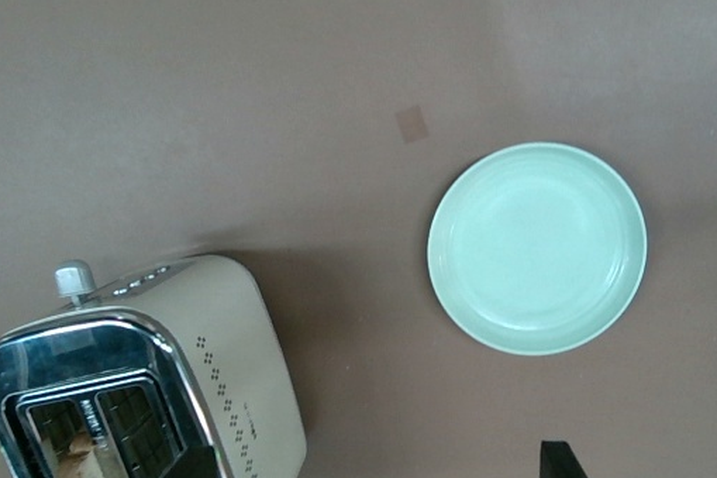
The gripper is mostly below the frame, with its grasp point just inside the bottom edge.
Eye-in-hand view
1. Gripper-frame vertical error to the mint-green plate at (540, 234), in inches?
up 1.7 inches
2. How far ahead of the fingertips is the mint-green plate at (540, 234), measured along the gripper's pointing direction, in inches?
approx. 13.9 inches
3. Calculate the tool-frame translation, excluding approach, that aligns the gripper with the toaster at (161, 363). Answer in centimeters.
left 16.2 centimeters / down 3.2 centimeters
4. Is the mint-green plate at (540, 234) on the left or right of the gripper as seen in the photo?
right
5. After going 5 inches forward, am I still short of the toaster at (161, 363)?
yes
